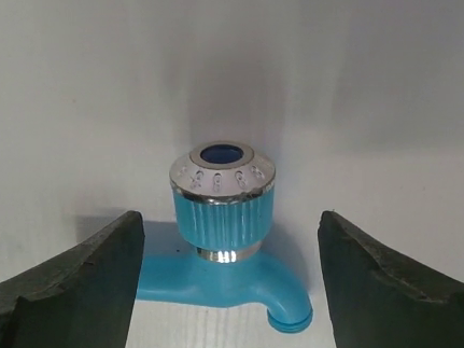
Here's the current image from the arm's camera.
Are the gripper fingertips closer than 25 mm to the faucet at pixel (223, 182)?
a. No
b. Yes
b
